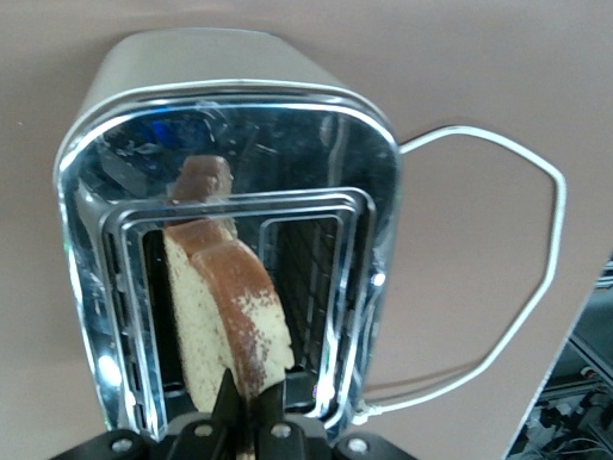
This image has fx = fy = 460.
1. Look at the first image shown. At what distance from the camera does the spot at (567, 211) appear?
508 millimetres
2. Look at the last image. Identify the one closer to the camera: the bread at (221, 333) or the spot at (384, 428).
The bread at (221, 333)
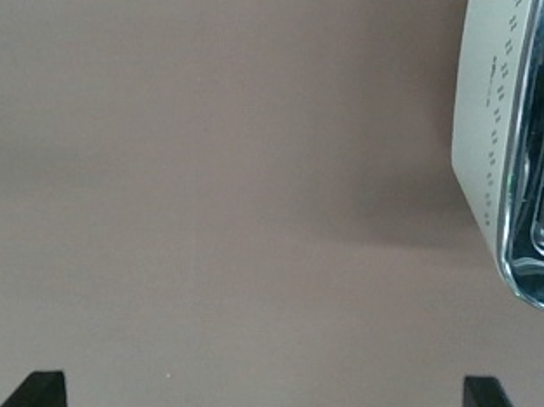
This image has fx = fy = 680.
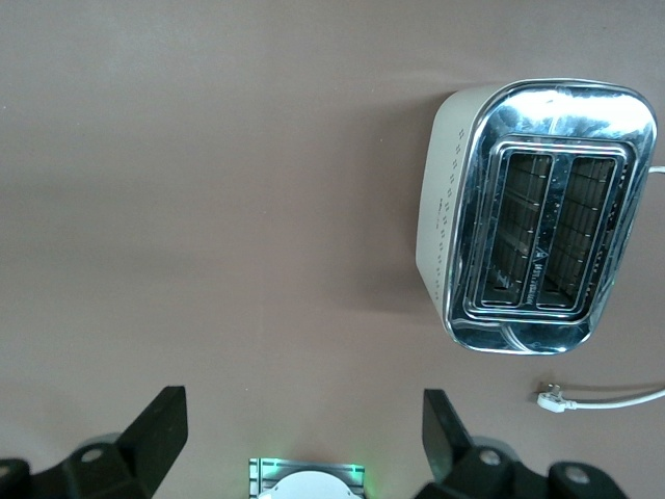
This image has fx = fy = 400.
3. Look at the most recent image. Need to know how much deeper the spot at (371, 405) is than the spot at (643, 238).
100 millimetres
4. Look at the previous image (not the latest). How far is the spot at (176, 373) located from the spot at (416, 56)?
363 millimetres
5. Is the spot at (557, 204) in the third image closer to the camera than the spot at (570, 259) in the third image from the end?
Yes
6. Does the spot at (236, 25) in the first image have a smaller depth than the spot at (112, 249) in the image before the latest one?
Yes
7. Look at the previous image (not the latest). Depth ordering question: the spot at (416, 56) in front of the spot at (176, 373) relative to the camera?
Yes
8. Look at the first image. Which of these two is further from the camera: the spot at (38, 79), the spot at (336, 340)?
The spot at (38, 79)
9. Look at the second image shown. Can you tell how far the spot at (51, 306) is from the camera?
626 millimetres
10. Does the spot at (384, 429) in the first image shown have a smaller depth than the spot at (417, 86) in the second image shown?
No
